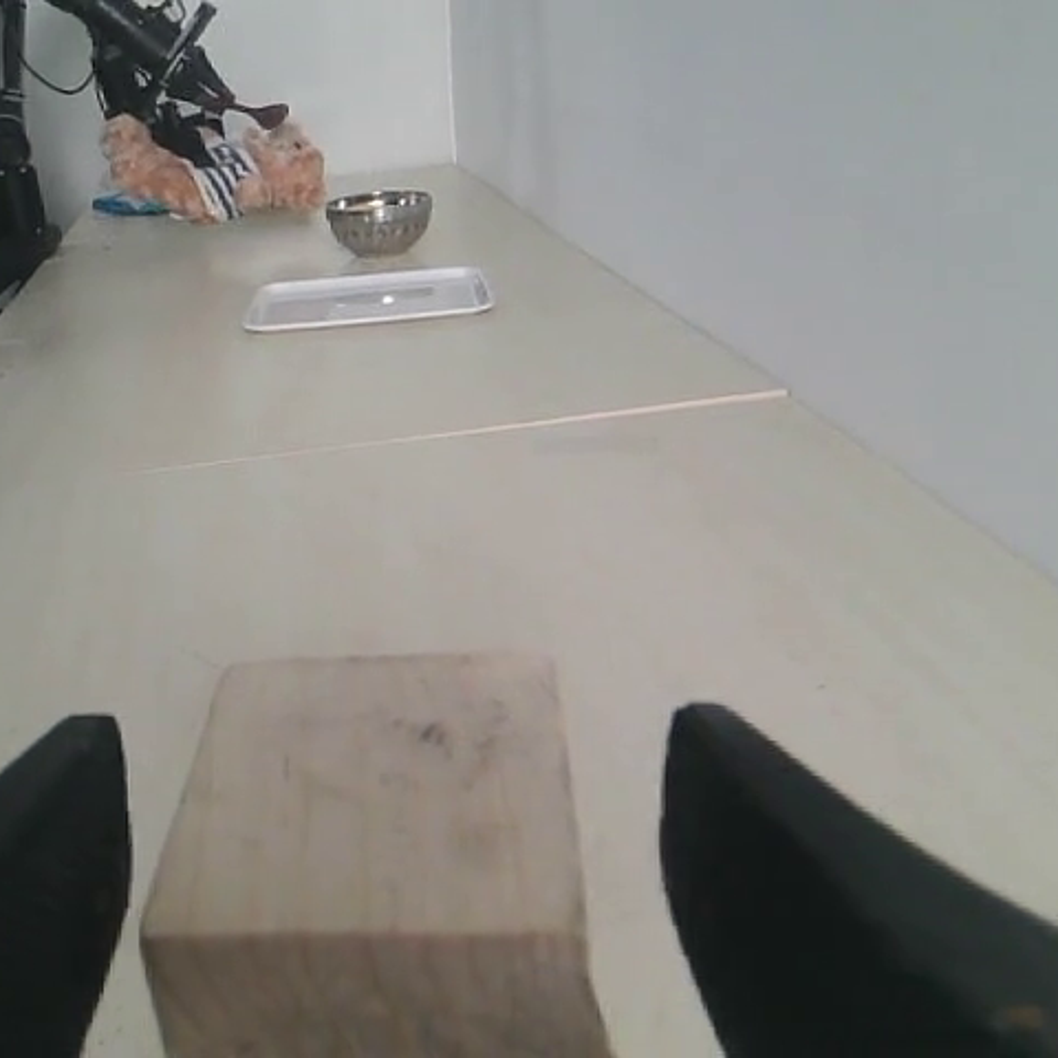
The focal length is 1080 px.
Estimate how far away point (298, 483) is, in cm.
75.1
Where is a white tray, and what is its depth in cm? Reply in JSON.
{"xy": [369, 298], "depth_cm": 117.2}
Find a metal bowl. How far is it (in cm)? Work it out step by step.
Location: (380, 221)
Edge pixels: (329, 223), (428, 223)
Span in the image = 428 - 329 = 99 px
Physical span ≈ 12.6 cm
Depth = focal length * physical span / span in the image = 1080 * 12.6 / 99 = 137.5 cm
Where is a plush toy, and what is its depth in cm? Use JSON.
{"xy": [212, 166], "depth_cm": 155.6}
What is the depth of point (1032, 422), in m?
0.551
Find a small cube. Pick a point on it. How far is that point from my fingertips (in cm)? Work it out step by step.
Where the fingertips would meet: at (396, 791), depth ≈ 12.0 cm
Small cube: at (375, 818), depth ≈ 11.7 cm
Ahead = object depth - fingertip depth = 11.7 - 12.0 = -0.3 cm
Right of the fingertips ≈ -0.2 cm
Down from the fingertips ≈ 0.2 cm
Straight-line distance = sqrt(ahead^2 + right^2 + down^2) = sqrt((-0.3)^2 + (-0.2)^2 + 0.2^2) = 0.4 cm
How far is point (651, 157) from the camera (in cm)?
102.7
